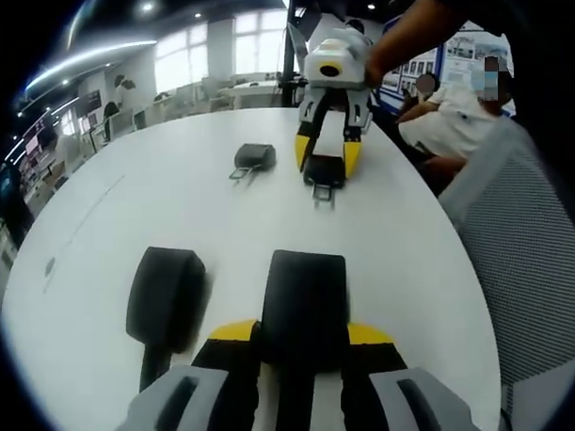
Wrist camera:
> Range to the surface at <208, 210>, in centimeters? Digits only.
20.6
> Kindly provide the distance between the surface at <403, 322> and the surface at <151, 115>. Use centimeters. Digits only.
419.1
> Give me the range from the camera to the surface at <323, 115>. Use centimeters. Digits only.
25.9
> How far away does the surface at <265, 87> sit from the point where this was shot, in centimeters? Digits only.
155.0
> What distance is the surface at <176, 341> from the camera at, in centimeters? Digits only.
9.6
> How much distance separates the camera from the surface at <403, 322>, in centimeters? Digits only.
11.3
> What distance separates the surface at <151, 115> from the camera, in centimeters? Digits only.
271.6
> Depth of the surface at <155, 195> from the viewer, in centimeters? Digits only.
23.5
